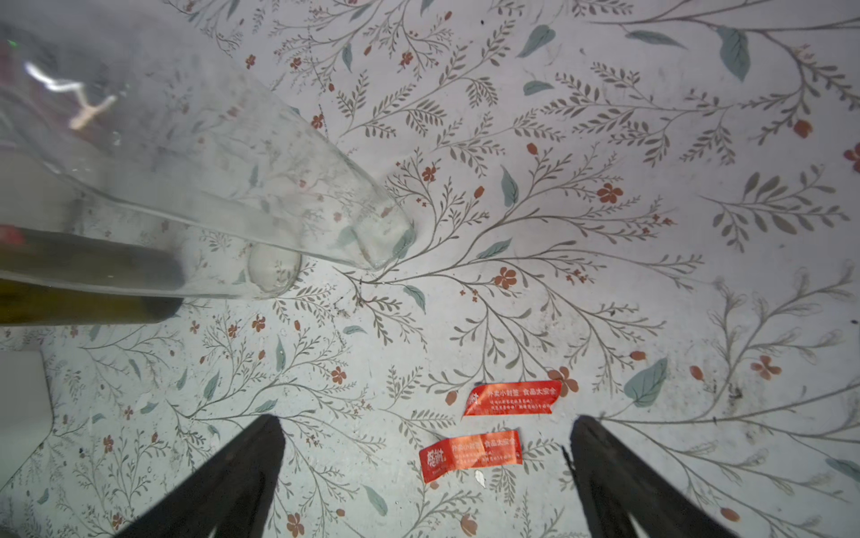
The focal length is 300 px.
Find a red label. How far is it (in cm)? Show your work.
Pixel: (488, 449)
Opposite edges: (421, 464), (520, 444)
Size in the image = sqrt((520 - 421)**2 + (464 - 444)**2) = 101 px
Actual size ~ 7.2 cm
Distance from the camera = focal length * actual size / size in the image = 300 * 7.2 / 101 = 21.4 cm
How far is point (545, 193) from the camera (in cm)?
23.0
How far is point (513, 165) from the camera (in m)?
0.241
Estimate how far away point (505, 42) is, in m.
0.259
